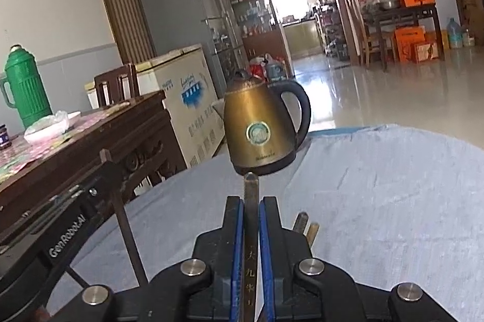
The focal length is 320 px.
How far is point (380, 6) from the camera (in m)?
3.513
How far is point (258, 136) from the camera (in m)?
0.670
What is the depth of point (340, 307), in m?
0.063
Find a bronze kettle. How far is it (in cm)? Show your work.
Position in the image: (262, 139)
Edges: (262, 175), (269, 83)
Apparent size = sqrt((269 - 262)**2 + (175 - 83)**2) = 92 px
Actual size ~ 20.0 cm
Depth = focal length * actual size / apparent size = 320 * 20.0 / 92 = 69.6 cm
